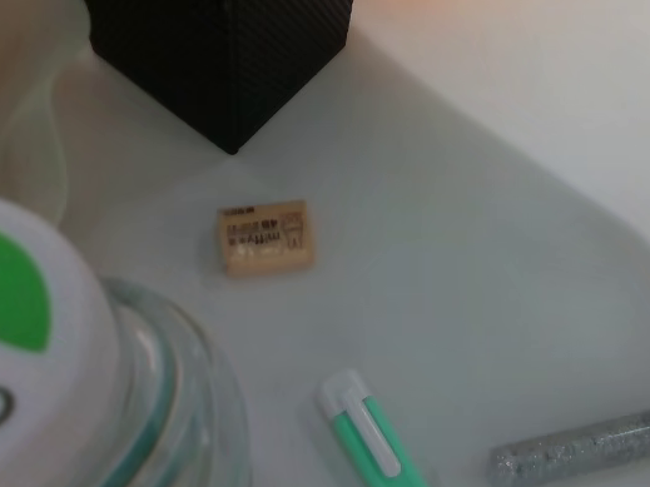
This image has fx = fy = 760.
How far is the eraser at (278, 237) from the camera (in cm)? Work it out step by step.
True size ≈ 3.1 cm
Opposite edges: (220, 244), (311, 234)
Size in the image = √((311 − 220)² + (244 − 234)²) = 92 px
Depth = focal length × true size / size in the image = 760 × 3.1 / 92 = 25.6 cm
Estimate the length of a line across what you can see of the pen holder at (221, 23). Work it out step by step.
True size ≈ 9.6 cm
Opposite edges: (93, 43), (345, 43)
Size in the image = 345 − 93 = 252 px
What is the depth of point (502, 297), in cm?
28.2
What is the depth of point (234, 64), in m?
0.242
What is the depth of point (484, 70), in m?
0.324
